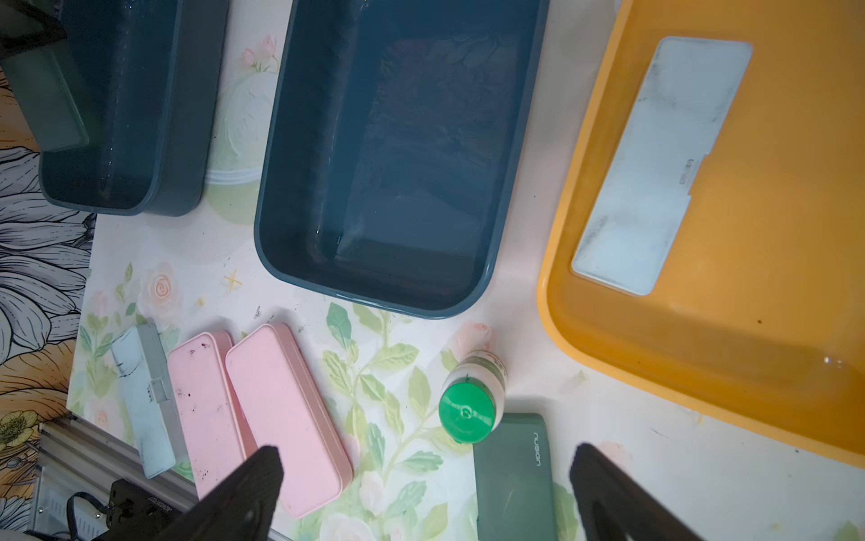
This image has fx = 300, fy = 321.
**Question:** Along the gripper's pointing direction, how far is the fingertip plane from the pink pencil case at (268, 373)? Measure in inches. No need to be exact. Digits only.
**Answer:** 8

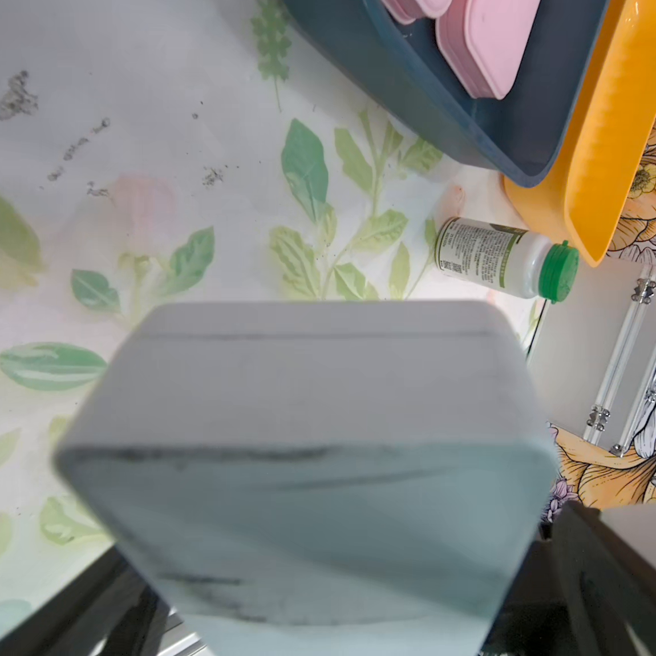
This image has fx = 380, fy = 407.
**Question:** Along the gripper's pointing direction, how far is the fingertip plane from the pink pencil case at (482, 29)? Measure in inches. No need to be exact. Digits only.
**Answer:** 9

